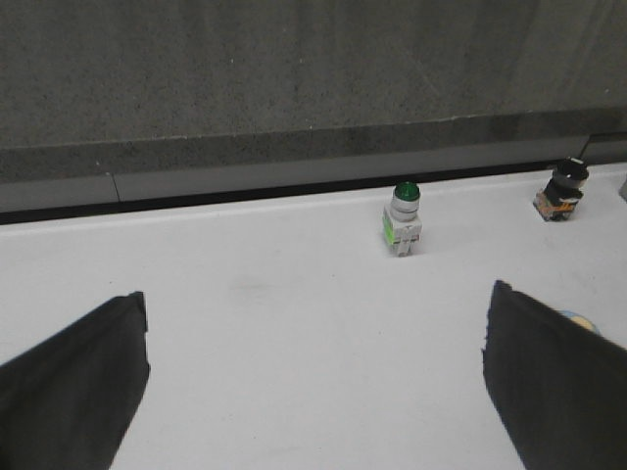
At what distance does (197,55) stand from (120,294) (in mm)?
318

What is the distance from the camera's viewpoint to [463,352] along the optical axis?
0.429 m

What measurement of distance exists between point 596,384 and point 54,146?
19.48 inches

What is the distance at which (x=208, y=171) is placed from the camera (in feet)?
1.719

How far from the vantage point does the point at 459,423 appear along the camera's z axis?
384 mm

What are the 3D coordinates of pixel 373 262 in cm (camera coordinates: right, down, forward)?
(6.2, 5.2, 50.4)

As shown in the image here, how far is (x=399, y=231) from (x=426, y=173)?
0.147 meters

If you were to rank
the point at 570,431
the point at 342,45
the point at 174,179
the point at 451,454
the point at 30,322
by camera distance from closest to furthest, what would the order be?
the point at 570,431
the point at 451,454
the point at 30,322
the point at 174,179
the point at 342,45

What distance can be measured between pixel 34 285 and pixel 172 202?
0.160m

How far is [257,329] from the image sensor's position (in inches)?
17.24

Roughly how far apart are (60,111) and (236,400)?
13.70 inches

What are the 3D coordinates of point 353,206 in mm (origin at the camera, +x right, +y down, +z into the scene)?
(46, -8, 568)

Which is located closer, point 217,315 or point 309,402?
point 309,402

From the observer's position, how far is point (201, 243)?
1.677 ft

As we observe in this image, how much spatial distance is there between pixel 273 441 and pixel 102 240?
0.278 m

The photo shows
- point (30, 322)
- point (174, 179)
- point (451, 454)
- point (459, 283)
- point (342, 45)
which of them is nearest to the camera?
point (451, 454)

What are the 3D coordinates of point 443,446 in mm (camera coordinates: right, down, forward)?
(99, 179, 370)

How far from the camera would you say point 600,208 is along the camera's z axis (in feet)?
1.902

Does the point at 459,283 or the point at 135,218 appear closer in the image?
the point at 459,283

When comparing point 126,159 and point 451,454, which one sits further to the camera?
point 126,159

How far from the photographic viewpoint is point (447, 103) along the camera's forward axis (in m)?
0.559

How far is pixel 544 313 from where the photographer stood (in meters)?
0.085

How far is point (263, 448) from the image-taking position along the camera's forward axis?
0.362 metres
